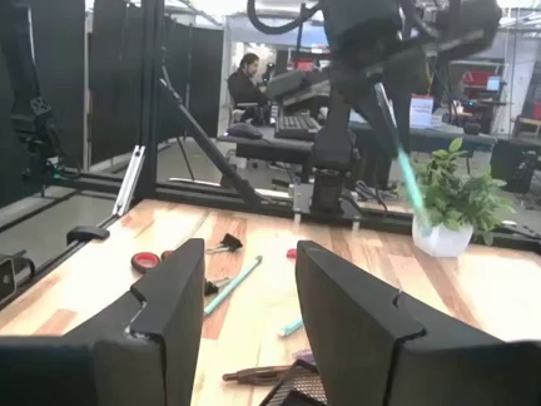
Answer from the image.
<question>Are my fingertips within 160 millimeters of the dark pen? True or false?</question>
<answer>false</answer>
